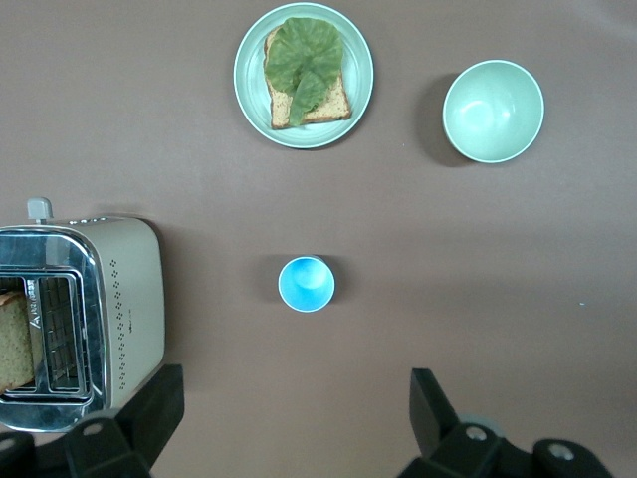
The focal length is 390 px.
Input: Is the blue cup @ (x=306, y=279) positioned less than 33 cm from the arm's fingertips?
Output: no
